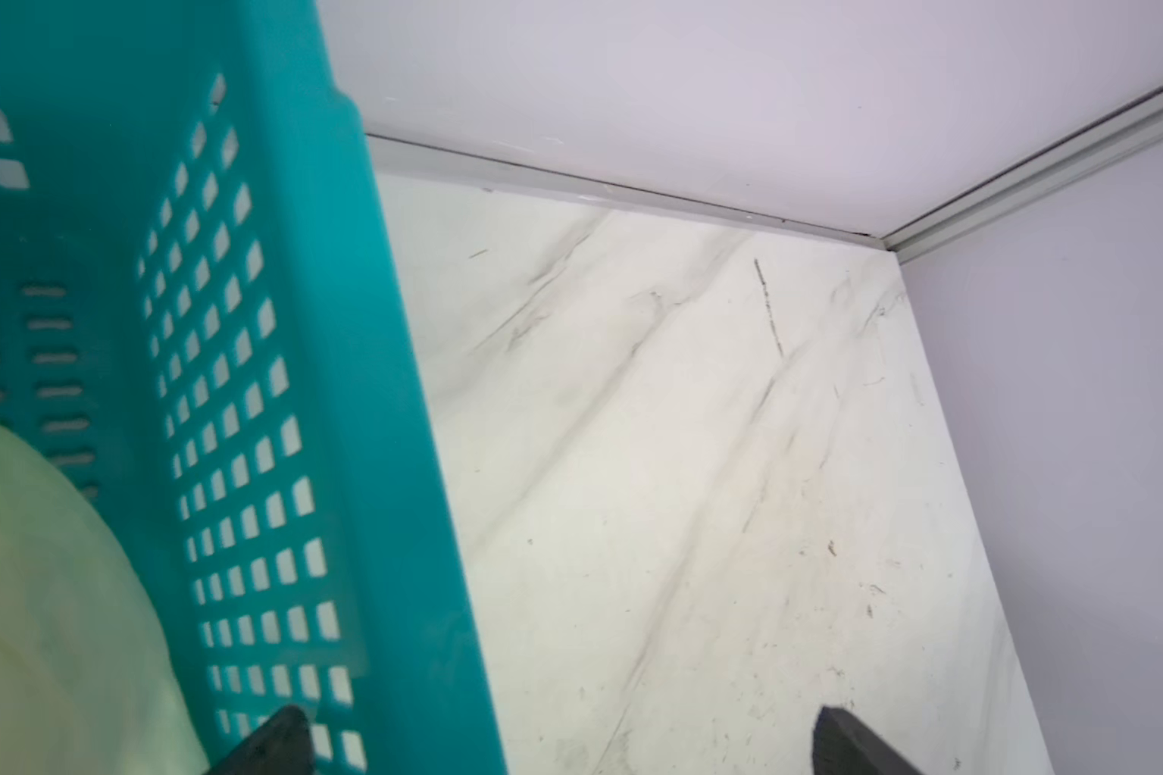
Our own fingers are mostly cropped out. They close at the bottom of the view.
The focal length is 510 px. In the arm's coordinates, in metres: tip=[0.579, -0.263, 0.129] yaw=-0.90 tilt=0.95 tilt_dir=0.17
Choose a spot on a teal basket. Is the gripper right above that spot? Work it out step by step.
Teal basket: at (125, 273)
Going straight down, the gripper lands at: (396, 695)
Offset right in the image ≈ -0.096 m
Offset up in the image ≈ 0.118 m
Image right, in the arm's axes = (cos(yaw), sin(yaw)) = (cos(-0.90), sin(-0.90)) = (0.622, -0.783)
Image up, in the arm's axes = (-sin(yaw), cos(yaw)) = (0.783, 0.622)
Move = offset right × image right + offset up × image up = -0.096 × (0.622, -0.783) + 0.118 × (0.783, 0.622) = (0.033, 0.149) m
New position = tip + move = (0.579, -0.263) + (0.033, 0.149) = (0.612, -0.114) m
Distance to move = √(0.033² + 0.149²) = 0.153 m
Lined up (within 0.02 m)? 0.153 ≥ 0.02, so no
